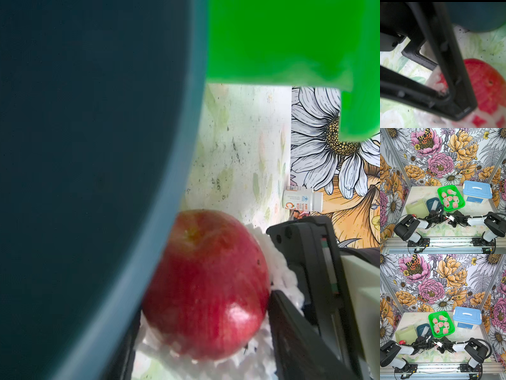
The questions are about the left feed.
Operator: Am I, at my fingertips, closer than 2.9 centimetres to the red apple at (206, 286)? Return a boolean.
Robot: true
